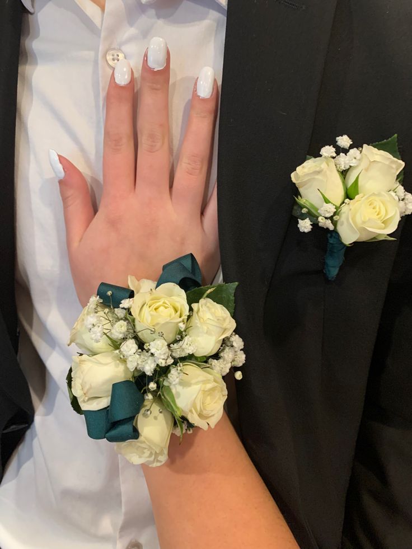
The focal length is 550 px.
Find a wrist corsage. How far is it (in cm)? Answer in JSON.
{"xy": [154, 360], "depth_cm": 28.4}
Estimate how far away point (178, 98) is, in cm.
33.4
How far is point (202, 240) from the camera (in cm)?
34.6
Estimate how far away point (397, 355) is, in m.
0.36
